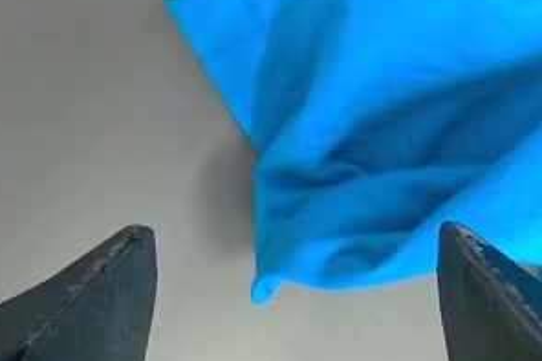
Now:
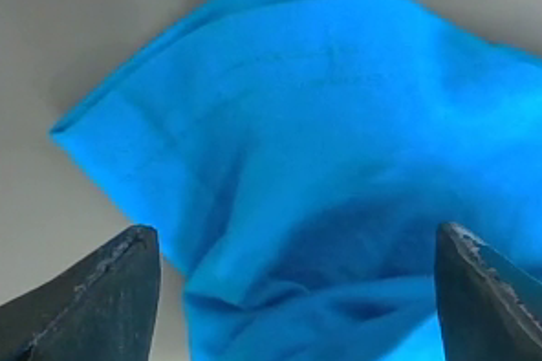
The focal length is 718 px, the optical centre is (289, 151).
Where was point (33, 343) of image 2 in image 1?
on the gripper
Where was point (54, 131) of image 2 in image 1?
[168, 1]
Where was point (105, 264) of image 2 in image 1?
on the gripper
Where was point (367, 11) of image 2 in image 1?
out of view
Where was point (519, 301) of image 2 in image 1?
on the gripper
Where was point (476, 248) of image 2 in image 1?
on the gripper
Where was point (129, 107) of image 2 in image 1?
out of view
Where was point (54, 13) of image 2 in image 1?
out of view
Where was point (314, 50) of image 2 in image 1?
out of view
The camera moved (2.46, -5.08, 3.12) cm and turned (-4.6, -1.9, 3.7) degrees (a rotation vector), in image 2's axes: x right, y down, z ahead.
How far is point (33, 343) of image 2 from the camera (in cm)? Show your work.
Match in image 1: it moves with the camera, so can't triangulate
Depth by eye ≈ 8.6 cm
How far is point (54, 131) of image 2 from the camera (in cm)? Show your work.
Match in image 1: (168, 1)
Lens distortion: small
Without the rotation = (168, 1) rotated by (4.6, 1.9, -3.7) degrees = (179, -52)
Shift in y = -52 - 131 = -183 px
Pixels from centre = -52 - 151 = -203 px
Depth = (focal length · move down - pixels from centre · move ahead) / shift = (718 · (-5.08) - (-203) · 3.12) / (-183) = (-3647.44 - (-633.36)) / (-183) = -3014.08 / (-183) = 16.5 cm
